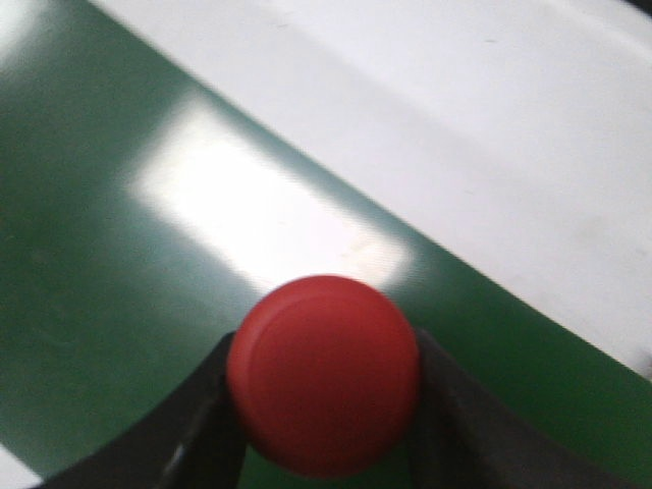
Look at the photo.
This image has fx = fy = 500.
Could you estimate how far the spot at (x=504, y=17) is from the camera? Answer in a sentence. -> It's roughly 0.287 metres from the lens.
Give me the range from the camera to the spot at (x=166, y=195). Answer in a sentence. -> I'd say 0.200 metres.
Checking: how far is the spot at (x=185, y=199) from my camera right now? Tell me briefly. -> 0.199 metres, roughly.
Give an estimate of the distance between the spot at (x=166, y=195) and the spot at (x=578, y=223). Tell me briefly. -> Around 0.204 metres.
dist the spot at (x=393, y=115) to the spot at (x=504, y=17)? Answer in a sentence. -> I'd say 0.086 metres.
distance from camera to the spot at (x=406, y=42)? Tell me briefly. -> Somewhere near 0.287 metres.
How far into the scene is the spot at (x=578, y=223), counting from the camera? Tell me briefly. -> 0.262 metres.
